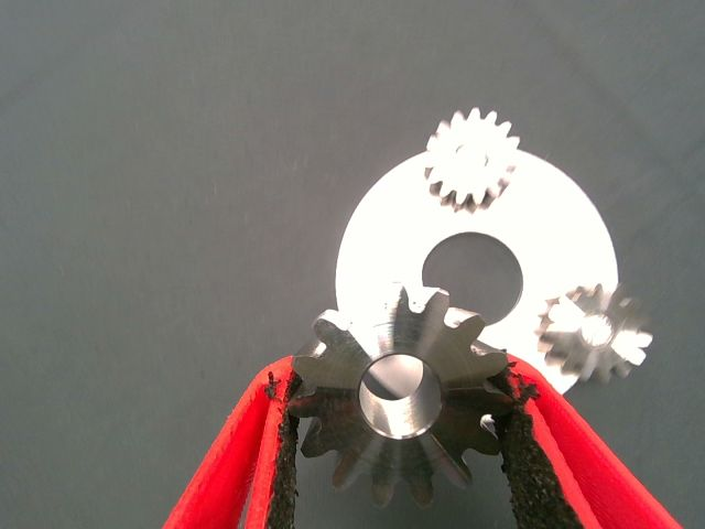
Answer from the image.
> Is the surface at (x=409, y=205) at a shallower depth than the smaller gear at (x=401, y=410)? Yes or no?
No.
> In this image, which is closer: the surface at (x=540, y=198) or the surface at (x=269, y=438)?
surface at (x=269, y=438)
> If you measured straight from the smaller gear at (x=401, y=410) to the plate at (x=380, y=237) with a ruler, what would you get, in centimeters? Round it. Just the number.
13
> what depth is the plate at (x=380, y=237) at
Use centimeters. Round it. Just the number.
21
> The surface at (x=111, y=205) — depth, in centimeters? Round it. Just the number.
24
> Distance of the surface at (x=457, y=392) from the lens, in centimeters? Round it. Just the number.
8
> need distance the surface at (x=457, y=392) to the surface at (x=273, y=344)
Use centimeters. Round it. Just the number.
16
> What distance is the surface at (x=88, y=277) from the camera at, in centimeters? Round it. Just the number.
24
